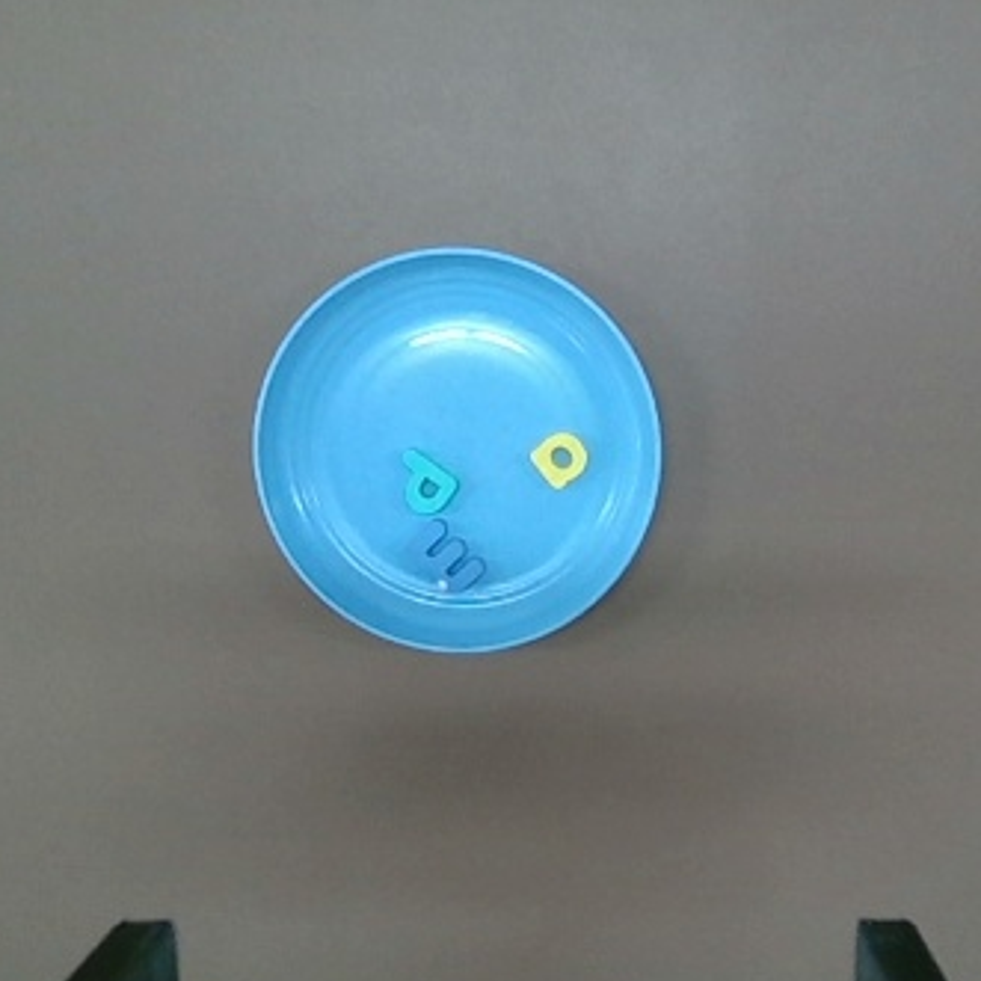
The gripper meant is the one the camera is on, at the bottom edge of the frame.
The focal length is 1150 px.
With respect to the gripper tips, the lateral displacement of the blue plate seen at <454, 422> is 5.9 cm left.
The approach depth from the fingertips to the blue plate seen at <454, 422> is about 41.4 cm.
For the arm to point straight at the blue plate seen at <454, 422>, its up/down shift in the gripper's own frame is 7.0 cm up.
